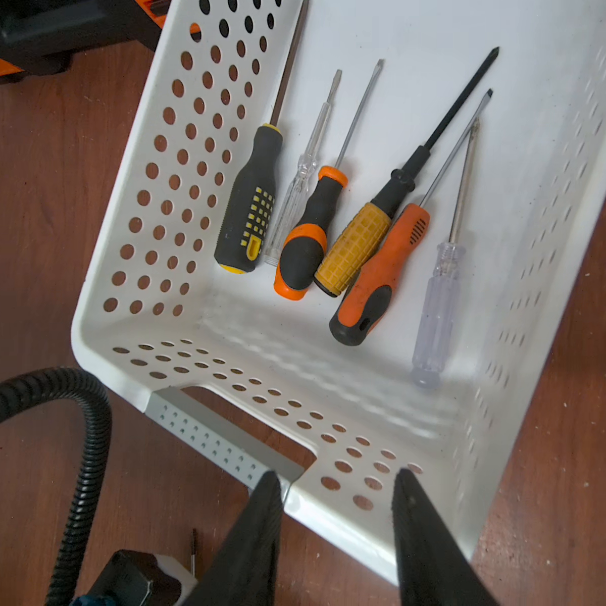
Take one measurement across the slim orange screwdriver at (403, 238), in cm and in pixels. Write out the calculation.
Real span ~ 16.1 cm
Opposite edges: (342, 343), (491, 90)
Apparent span = sqrt((491 - 342)**2 + (343 - 90)**2) = 294 px
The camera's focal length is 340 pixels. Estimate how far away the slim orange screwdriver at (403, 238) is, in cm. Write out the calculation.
Depth = focal length * real span / apparent span = 340 * 16.1 / 294 = 18.6 cm
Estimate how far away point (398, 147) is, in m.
0.213
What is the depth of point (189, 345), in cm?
22.3
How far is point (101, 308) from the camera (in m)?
0.179
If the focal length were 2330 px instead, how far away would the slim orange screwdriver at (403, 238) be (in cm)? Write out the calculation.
Depth = focal length * real span / apparent span = 2330 * 16.1 / 294 = 127.6 cm
